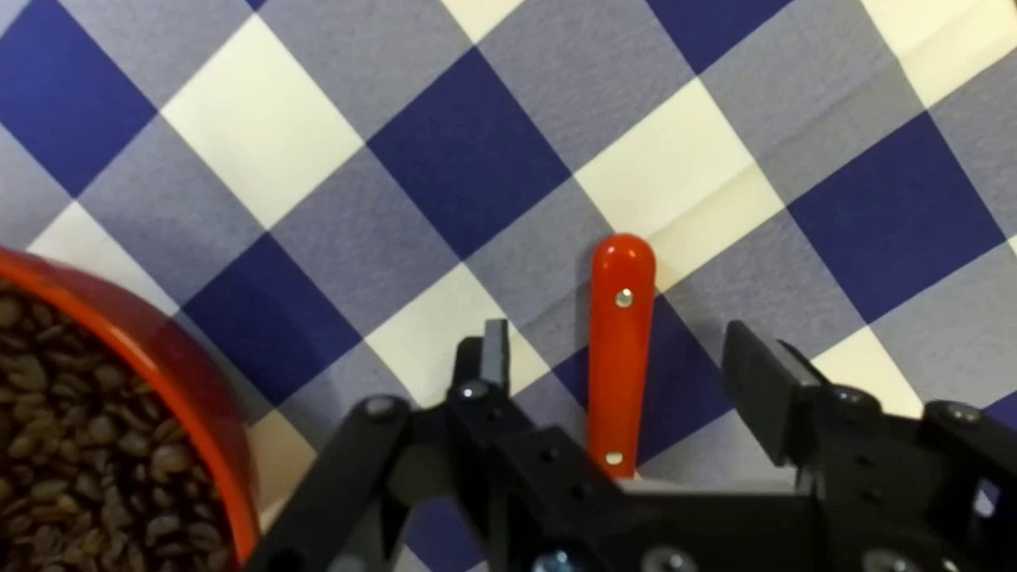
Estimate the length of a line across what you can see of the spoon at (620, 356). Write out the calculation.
True size ≈ 1.8 cm
Opposite edges: (589, 355), (648, 357)
Size in the image = √((648 − 589)² + (357 − 355)²) = 59 px
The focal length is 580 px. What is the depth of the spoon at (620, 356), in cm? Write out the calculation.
Distance = focal length × true size ÷ size in the image = 580 × 1.8 ÷ 59 = 17.7 cm
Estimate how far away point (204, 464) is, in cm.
17.7
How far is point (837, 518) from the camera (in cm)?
8.2
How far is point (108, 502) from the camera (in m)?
0.170
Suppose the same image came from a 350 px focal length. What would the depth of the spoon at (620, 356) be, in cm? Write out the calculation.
Distance = focal length × true size ÷ size in the image = 350 × 1.8 ÷ 59 = 10.7 cm
